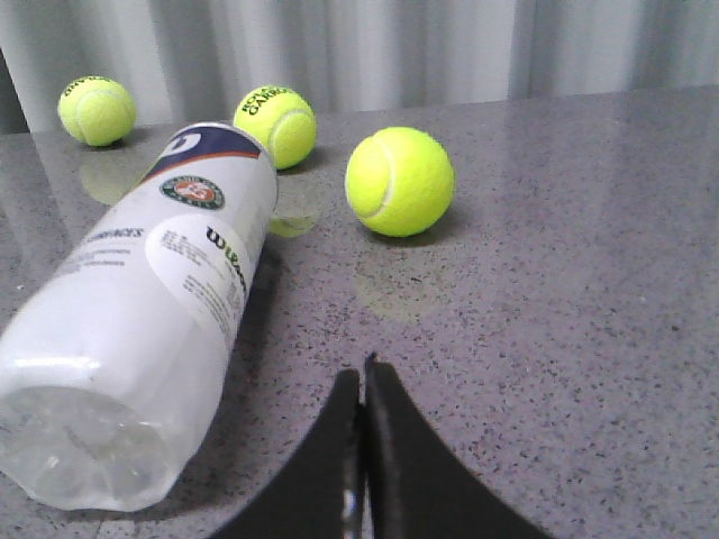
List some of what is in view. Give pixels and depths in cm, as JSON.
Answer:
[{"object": "tennis can", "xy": [158, 304], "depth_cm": 18.4}]

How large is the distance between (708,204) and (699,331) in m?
0.15

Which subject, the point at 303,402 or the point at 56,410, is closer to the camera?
the point at 56,410

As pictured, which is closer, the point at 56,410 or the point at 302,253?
the point at 56,410

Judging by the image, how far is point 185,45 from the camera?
60.0cm

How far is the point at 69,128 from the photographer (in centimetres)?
53.5

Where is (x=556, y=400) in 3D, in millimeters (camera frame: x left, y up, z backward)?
(-81, -58, -223)

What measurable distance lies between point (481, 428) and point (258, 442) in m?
0.09

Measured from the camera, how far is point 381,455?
3.19 inches

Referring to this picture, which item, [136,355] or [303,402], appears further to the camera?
[303,402]

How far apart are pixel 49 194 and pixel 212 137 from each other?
221mm

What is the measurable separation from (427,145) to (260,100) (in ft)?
0.57

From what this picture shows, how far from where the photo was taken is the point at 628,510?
181mm

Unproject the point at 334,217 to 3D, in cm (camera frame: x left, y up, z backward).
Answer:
(1.5, 2.7, -38.2)

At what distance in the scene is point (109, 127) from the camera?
53.3 centimetres

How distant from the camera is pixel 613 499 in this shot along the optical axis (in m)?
0.18

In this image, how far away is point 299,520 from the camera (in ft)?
0.21

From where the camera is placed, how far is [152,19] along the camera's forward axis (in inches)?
22.99
